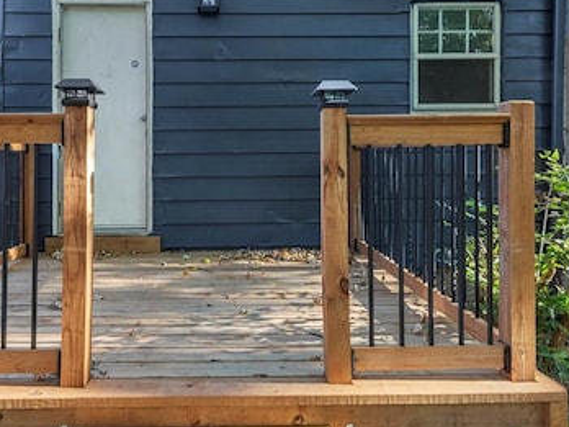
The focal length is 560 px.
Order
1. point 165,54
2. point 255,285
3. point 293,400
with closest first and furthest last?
point 293,400 < point 255,285 < point 165,54

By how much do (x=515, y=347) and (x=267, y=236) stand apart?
272 centimetres

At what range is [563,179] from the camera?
3508 mm

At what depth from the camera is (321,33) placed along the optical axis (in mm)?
4544

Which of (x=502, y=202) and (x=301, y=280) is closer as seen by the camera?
(x=502, y=202)

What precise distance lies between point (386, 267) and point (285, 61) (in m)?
1.87

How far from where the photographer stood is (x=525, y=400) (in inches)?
78.5

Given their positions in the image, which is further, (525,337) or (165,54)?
(165,54)

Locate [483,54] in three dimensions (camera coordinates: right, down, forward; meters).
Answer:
(1.62, -1.31, 4.74)

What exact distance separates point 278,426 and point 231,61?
3192mm

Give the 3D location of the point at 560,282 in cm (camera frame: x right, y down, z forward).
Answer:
(212, 52, 470)

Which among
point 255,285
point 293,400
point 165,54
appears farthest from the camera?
point 165,54

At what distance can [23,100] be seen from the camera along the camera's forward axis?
4.13m

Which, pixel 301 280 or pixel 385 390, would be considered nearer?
pixel 385 390

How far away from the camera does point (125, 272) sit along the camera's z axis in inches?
145

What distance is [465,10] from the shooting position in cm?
472

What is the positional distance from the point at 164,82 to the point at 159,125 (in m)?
0.34

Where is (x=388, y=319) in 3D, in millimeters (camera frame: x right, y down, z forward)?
(475, 492, 2762)

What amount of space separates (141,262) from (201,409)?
2.30 m

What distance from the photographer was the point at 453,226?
8.60 ft

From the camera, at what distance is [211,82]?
4420 mm

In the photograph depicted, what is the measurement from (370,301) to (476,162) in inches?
26.6

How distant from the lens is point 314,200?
462cm
